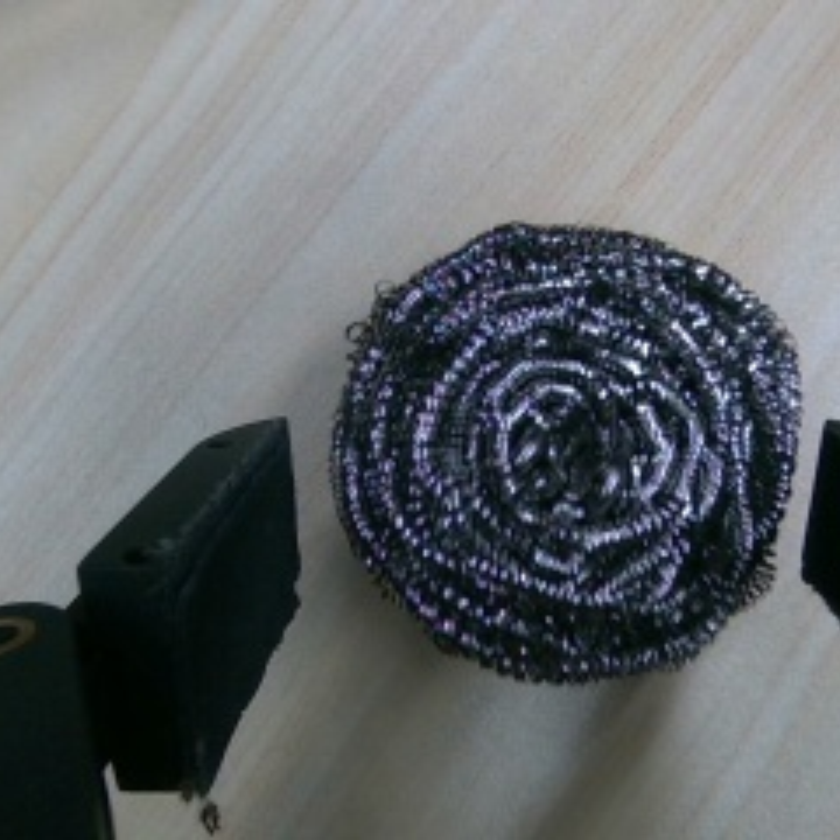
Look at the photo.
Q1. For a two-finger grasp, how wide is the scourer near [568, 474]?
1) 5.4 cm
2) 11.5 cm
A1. 1)

